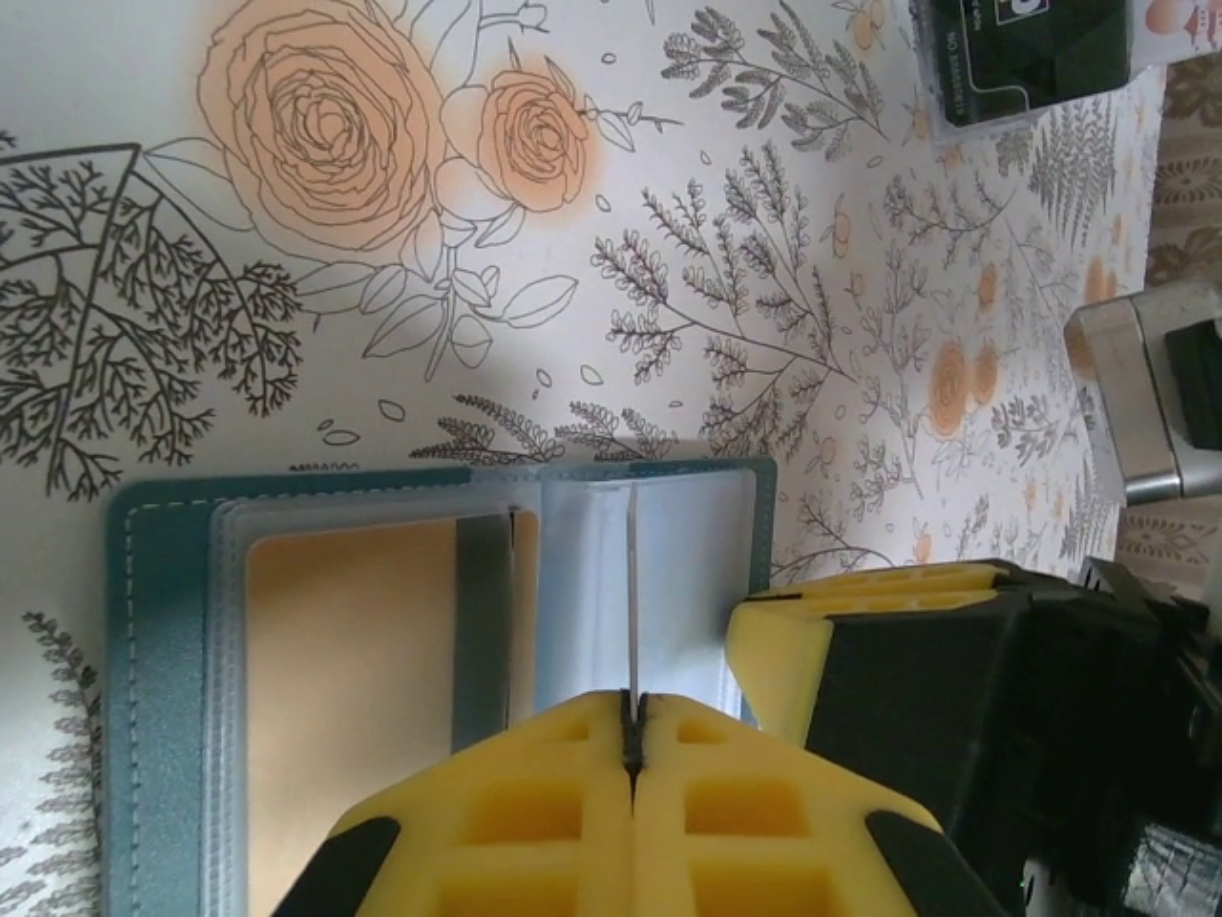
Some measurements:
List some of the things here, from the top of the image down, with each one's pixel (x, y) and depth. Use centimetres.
dark green package: [991, 60], 24.8 cm
teal wallet: [537, 568], 14.7 cm

